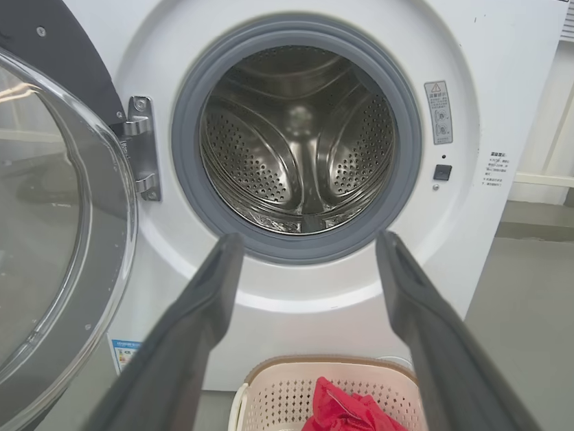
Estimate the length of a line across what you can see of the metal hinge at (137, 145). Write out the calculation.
True span ≈ 12.6 cm
Edges: (133, 96), (143, 197)
Apparent span = √((143 - 133)² + (197 - 96)²) = 101 px
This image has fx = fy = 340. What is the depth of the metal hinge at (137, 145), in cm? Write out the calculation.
Depth = focal length · true span / apparent span = 340 · 12.6 / 101 = 42.4 cm
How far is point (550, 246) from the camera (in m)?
1.215
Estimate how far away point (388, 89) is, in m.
0.408
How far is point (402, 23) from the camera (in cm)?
37.7
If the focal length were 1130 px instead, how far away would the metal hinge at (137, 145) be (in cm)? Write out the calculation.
Depth = focal length · true span / apparent span = 1130 · 12.6 / 101 = 141.0 cm
